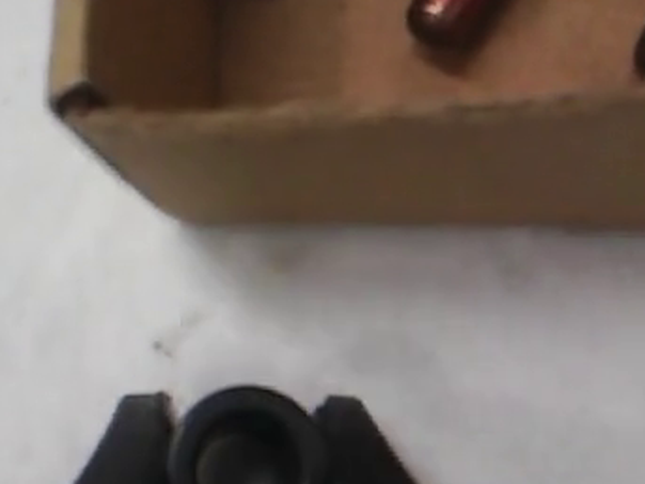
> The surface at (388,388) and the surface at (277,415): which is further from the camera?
the surface at (388,388)
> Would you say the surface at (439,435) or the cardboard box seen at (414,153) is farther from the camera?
the surface at (439,435)
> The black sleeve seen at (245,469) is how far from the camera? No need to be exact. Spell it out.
eleven centimetres
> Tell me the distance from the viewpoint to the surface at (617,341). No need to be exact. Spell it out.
twelve centimetres
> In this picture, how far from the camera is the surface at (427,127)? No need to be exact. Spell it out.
nine centimetres
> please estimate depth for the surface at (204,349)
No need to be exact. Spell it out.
thirteen centimetres
